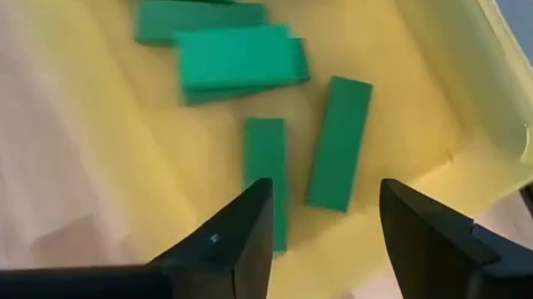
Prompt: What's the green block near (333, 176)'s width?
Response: 2.3 cm

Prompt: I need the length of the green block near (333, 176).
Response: 7.2 cm

